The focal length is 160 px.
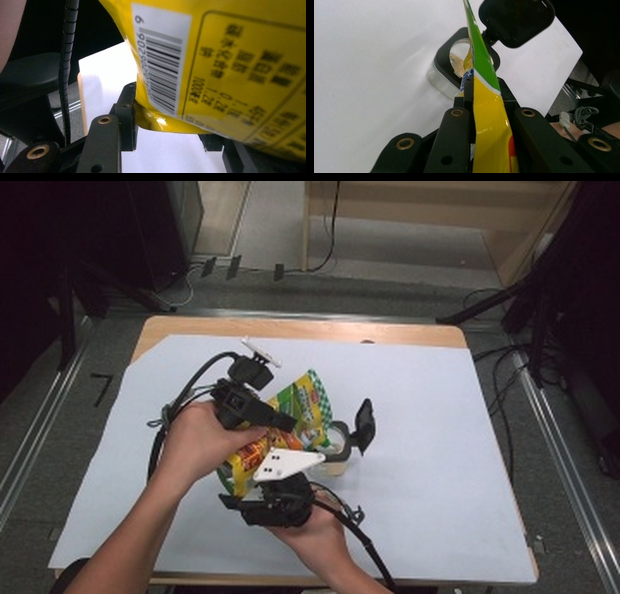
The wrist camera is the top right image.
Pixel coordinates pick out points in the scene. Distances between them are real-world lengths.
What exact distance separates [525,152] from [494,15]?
17.1 centimetres

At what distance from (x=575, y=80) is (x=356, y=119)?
1541mm

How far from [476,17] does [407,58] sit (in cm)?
16.6

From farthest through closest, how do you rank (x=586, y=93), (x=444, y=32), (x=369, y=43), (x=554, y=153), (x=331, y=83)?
(x=586, y=93), (x=444, y=32), (x=369, y=43), (x=331, y=83), (x=554, y=153)

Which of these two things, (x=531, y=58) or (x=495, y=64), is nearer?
(x=495, y=64)

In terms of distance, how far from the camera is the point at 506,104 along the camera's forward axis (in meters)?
0.09

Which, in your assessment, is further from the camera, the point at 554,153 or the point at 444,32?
the point at 444,32

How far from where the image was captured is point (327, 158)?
189 millimetres

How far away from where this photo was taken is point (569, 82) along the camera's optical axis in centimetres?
133.1

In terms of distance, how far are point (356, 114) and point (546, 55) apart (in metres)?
0.39

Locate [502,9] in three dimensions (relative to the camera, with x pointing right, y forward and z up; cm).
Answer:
(4.2, 18.2, 9.0)

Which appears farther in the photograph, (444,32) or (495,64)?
(444,32)

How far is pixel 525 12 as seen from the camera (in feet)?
0.56

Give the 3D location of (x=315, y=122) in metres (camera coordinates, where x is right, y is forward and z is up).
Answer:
(-0.187, 0.192, -0.044)

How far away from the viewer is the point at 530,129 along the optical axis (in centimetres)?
6.5

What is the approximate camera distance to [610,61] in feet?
3.44

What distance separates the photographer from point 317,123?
19.3 cm

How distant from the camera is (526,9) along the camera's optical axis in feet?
0.56

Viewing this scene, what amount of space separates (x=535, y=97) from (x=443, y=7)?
0.26 meters

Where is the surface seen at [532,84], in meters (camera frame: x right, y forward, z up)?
(0.142, 0.340, 0.004)

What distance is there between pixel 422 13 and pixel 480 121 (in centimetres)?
26.3

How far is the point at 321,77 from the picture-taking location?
0.20 metres

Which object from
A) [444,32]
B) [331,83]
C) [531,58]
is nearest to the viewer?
[331,83]
